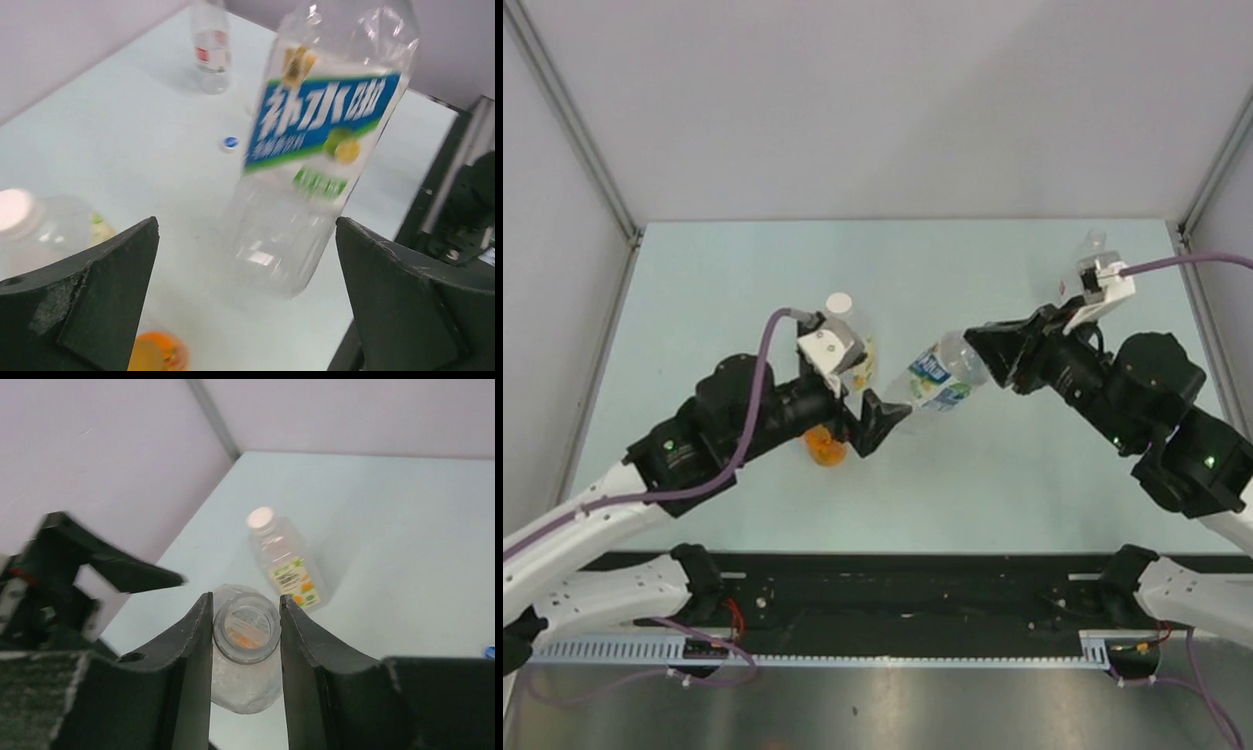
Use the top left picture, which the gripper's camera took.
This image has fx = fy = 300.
Q: Is the tool tip left of the blue cap at x=230, y=142? True or false?
A: false
Q: What is the forward (approach-axis) distance from the jaw tips to the blue cap at x=230, y=142 in centimetres? A rough figure will do.
A: The blue cap at x=230, y=142: 33 cm.
